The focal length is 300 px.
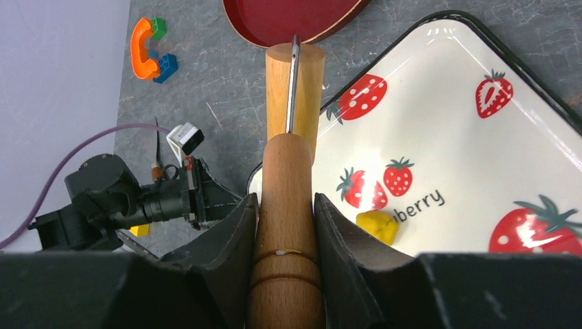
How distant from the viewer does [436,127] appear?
1.022 ft

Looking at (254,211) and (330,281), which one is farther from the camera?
(254,211)

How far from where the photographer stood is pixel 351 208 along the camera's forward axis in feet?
1.202

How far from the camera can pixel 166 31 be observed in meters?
0.618

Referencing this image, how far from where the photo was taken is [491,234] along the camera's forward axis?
281 millimetres

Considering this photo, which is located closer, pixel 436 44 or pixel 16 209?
pixel 436 44

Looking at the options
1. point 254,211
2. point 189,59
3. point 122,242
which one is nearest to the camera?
point 254,211

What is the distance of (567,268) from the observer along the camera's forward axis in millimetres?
33

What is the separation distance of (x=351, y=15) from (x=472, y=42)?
140 millimetres

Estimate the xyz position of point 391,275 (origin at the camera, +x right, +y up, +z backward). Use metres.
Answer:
(0.015, -0.016, -0.044)

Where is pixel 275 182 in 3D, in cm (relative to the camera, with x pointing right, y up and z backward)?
(-0.6, -0.8, -13.7)

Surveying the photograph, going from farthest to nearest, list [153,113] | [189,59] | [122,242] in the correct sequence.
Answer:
[153,113]
[189,59]
[122,242]

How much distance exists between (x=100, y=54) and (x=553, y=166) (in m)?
0.906

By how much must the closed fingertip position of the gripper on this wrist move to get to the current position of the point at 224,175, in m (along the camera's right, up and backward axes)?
(-0.111, 0.000, -0.357)

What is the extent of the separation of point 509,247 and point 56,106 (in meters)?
0.889

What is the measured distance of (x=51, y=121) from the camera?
68.9 centimetres

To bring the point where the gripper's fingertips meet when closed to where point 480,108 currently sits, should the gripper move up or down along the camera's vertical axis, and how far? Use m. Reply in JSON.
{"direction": "up", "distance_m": 0.073}

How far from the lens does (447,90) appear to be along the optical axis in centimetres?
30.6

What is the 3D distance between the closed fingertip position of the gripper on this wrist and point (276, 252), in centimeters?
4.3

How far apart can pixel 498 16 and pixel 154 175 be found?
59.3 cm

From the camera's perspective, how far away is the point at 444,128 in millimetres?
307

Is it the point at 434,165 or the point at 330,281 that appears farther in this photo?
the point at 434,165

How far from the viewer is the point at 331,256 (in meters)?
0.092

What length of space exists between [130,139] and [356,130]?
0.567 meters

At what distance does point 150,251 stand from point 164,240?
60mm

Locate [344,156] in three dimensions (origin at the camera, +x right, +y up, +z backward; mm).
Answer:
(69, 11, -372)

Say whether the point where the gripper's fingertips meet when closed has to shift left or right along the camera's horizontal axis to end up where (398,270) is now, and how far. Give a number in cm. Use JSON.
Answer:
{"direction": "right", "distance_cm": 1.7}
